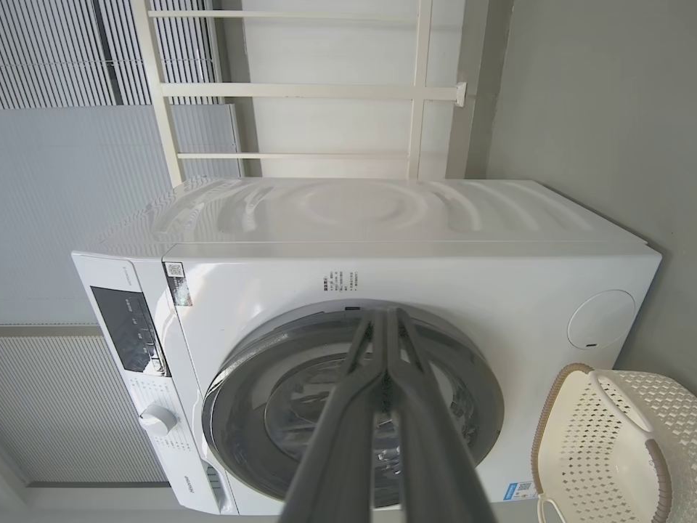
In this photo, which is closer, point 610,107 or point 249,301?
point 249,301

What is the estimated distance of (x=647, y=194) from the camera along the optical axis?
48.3cm

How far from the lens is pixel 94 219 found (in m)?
1.207

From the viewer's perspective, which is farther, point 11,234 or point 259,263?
point 11,234

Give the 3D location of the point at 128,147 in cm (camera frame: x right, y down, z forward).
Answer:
(-66.1, -34.2, 110.0)

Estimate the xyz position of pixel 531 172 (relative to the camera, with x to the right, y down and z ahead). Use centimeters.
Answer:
(44.7, -21.7, 83.5)

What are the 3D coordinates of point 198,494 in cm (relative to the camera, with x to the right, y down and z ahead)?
(-27.7, 43.0, 66.4)

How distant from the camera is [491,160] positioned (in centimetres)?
109.3

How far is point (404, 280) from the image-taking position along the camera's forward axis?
1.453 feet

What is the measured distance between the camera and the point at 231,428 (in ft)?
1.721

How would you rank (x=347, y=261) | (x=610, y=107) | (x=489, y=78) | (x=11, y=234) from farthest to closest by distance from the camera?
(x=11, y=234), (x=489, y=78), (x=610, y=107), (x=347, y=261)

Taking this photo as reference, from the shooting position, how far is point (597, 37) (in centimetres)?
57.8

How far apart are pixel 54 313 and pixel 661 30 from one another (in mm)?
1872

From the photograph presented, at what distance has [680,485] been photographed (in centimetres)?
30.3

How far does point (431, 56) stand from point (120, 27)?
0.856 m

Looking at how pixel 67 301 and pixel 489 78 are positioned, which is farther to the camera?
pixel 67 301

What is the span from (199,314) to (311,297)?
14.5 centimetres

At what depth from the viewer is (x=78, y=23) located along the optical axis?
966mm

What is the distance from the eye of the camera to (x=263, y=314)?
18.32 inches

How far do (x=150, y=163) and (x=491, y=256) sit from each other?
1.089 m

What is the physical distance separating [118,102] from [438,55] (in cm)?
93.6

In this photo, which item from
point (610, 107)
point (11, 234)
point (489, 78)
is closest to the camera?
point (610, 107)

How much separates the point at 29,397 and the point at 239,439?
1.626 m
